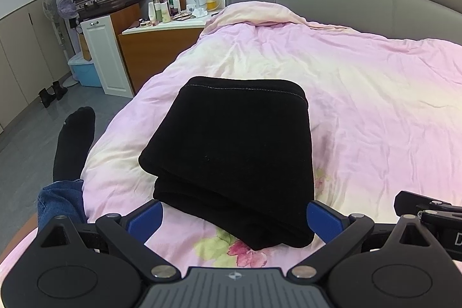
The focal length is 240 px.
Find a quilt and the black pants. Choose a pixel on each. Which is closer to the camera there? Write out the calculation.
Quilt: at (377, 111), depth ≈ 50.8 cm
Black pants: at (233, 152), depth ≈ 33.9 cm
Depths: 33.9 < 50.8
Closer: black pants
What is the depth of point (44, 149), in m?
1.316
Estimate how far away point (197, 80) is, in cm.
44.0
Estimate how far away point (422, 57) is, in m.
0.697
